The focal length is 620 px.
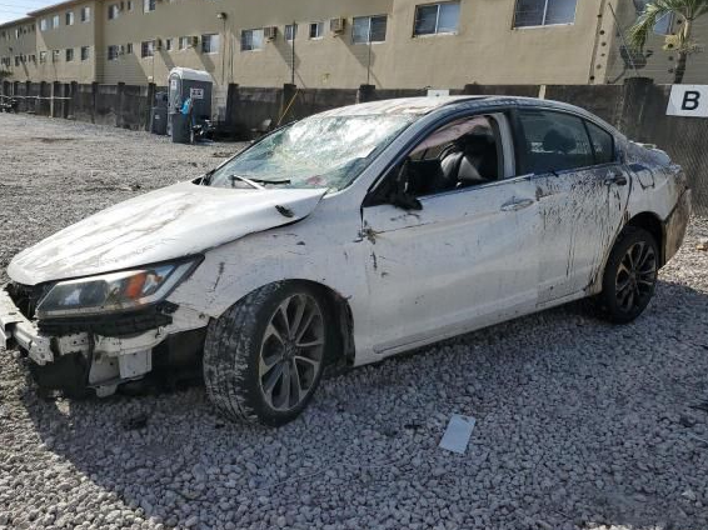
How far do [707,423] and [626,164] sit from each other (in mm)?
2036

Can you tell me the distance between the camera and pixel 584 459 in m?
2.90

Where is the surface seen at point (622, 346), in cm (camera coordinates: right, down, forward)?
(181, 55, 426)

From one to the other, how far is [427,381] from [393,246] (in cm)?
92

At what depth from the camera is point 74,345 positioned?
2600mm

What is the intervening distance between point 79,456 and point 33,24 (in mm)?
58098

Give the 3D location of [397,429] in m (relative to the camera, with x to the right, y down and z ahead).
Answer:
(0.21, 0.81, 3.08)

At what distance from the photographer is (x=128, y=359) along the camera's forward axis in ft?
8.65

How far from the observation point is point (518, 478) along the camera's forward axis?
2.74m

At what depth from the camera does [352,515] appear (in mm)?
2438

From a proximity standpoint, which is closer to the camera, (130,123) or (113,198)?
(113,198)

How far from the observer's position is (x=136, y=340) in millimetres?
2573

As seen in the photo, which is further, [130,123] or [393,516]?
[130,123]

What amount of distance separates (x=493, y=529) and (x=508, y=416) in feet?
3.02

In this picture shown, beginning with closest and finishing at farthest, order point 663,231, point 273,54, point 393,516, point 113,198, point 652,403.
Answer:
point 393,516 < point 652,403 < point 663,231 < point 113,198 < point 273,54

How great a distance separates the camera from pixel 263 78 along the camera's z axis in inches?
1087

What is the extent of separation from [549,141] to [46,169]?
36.0 feet

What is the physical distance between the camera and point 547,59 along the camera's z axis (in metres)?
16.9

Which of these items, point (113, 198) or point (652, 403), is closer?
point (652, 403)

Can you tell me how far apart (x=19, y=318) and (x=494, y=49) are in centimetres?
1744

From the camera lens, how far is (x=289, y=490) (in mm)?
2567

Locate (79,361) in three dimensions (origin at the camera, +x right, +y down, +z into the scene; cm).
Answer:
(-119, 42, 267)

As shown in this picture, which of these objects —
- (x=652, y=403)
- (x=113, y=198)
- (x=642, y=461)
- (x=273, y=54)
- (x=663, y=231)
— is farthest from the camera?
(x=273, y=54)
